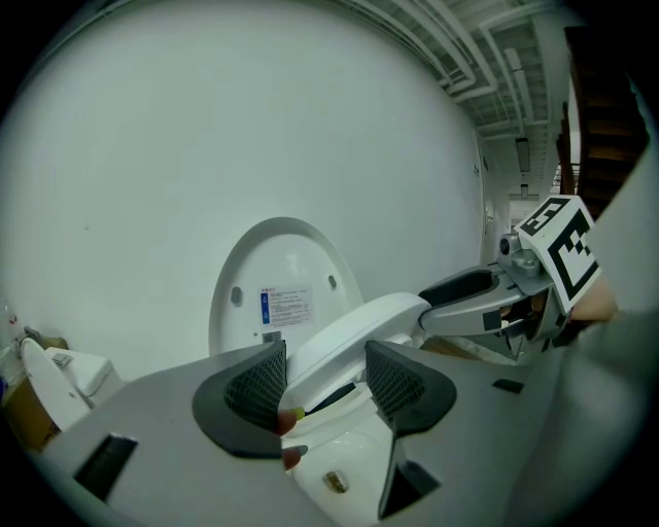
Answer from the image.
Estimate how far from the lens the toilet seat near (354, 330) is.
=> approx. 98 mm
Quick check: how far is the spot at (411, 222) from the toilet seat near (354, 330)?
=> approx. 773 mm
What depth would a depth sensor at the camera report for the spot at (379, 146)?
=> approx. 558 mm
distance camera the spot at (411, 222)
=> approx. 710 mm
Is the spot at (198, 317) nearer to the camera than the spot at (370, 218), or the other way round?
=> the spot at (198, 317)
Does the camera see the spot at (393, 212) at a greater distance than the spot at (349, 390)?
=> yes
Where along the depth axis is the spot at (226, 224), counting from the camera?
=> approx. 382 mm
I want to know how far the spot at (349, 390) is from the spot at (198, 317).
=> approx. 518 mm
